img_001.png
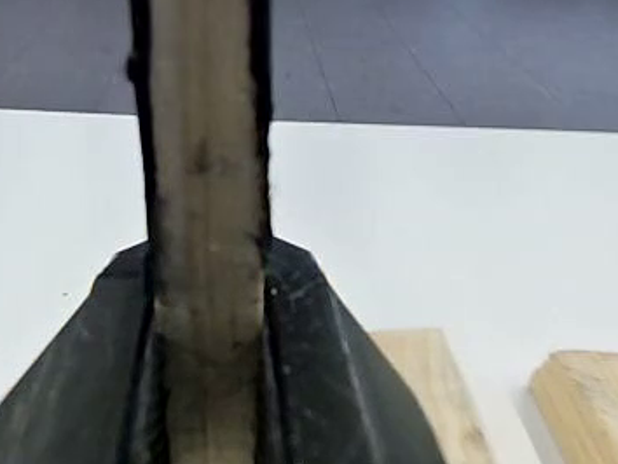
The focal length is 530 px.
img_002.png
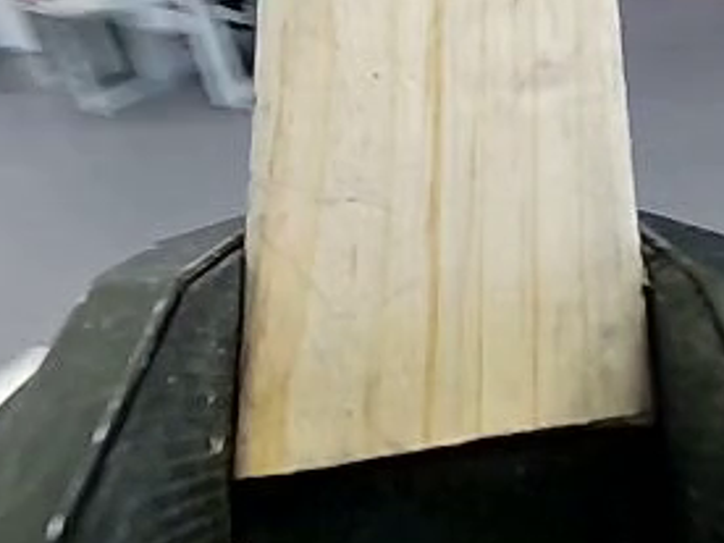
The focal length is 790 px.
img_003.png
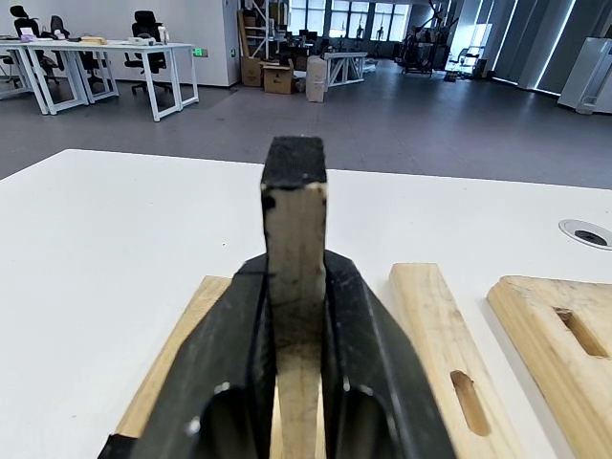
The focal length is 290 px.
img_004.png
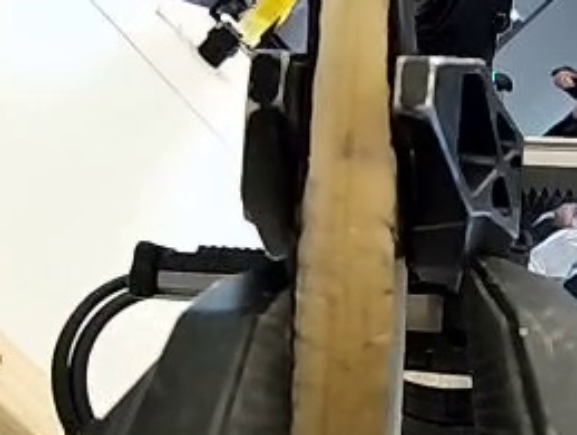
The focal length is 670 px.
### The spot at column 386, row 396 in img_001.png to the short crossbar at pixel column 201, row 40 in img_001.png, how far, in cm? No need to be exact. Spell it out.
Four centimetres.

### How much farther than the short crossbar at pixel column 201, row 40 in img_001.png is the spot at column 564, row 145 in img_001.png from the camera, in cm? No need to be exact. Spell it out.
Forty centimetres.

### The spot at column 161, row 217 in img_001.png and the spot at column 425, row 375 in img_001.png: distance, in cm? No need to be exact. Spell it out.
Nineteen centimetres.

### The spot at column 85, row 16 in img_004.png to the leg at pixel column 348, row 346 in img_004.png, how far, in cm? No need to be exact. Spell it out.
Eighty-five centimetres.

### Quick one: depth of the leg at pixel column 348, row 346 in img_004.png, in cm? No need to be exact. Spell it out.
Eight centimetres.

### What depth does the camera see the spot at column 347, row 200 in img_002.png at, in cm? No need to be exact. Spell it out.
Eight centimetres.

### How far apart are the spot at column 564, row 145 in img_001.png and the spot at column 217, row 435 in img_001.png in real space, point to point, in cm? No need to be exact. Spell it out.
Forty-four centimetres.

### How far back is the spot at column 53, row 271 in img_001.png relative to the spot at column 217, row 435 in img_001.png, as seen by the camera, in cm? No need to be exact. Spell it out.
Twenty centimetres.

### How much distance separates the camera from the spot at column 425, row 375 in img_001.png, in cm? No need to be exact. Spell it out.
Twenty-two centimetres.

